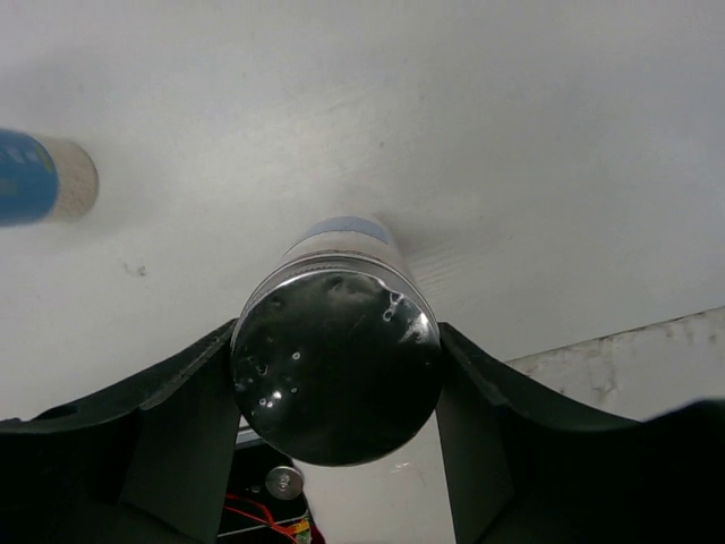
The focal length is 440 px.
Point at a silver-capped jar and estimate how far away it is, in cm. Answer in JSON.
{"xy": [337, 374], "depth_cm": 11.0}
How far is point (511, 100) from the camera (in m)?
0.290
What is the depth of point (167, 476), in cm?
8.5
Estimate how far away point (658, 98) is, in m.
0.287
